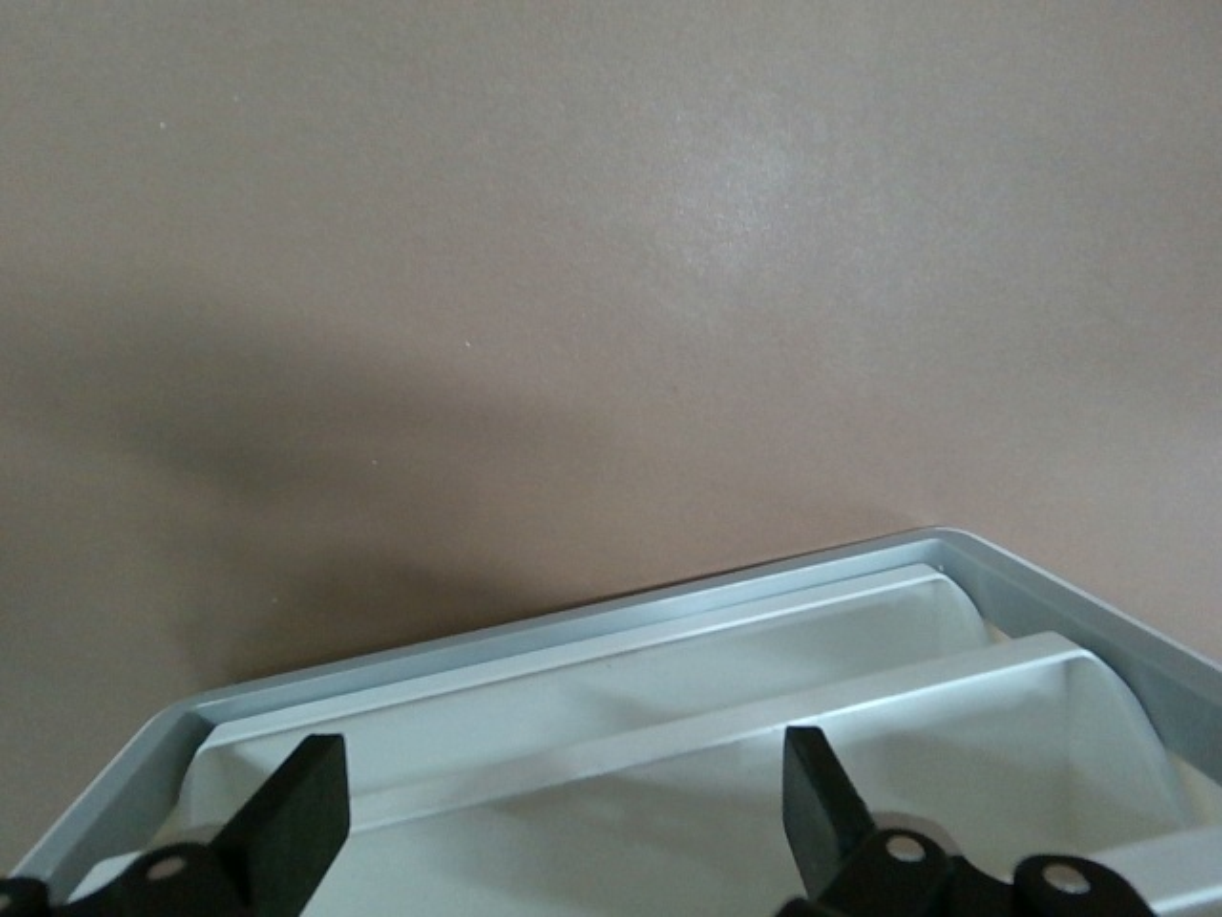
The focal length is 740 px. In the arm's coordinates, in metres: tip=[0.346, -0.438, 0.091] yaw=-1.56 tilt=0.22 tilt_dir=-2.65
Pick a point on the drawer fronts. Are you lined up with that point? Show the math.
Drawer fronts: at (631, 767)
Spot straight below the gripper: (557, 567)
Gap right in the picture ≈ 0.013 m
Gap up in the picture ≈ -0.006 m
Picture right, in the arm's axes = (cos(yaw), sin(yaw)) = (cos(-1.56), sin(-1.56)) = (0.011, -1.000)
Picture up, in the arm's axes = (-sin(yaw), cos(yaw)) = (1.000, 0.011)
Move = gap right * picture right + gap up * picture up = 0.013 * (0.011, -1.000) + (-0.006) * (1.000, 0.011) = (-0.006, -0.013) m
New position = tip + move = (0.346, -0.438) + (-0.006, -0.013) = (0.340, -0.451) m
Length of the move = sqrt((-0.006)^2 + (-0.013)^2) = 0.014 m
Lined up (within 0.02 m)? 0.014 < 0.02, so yes
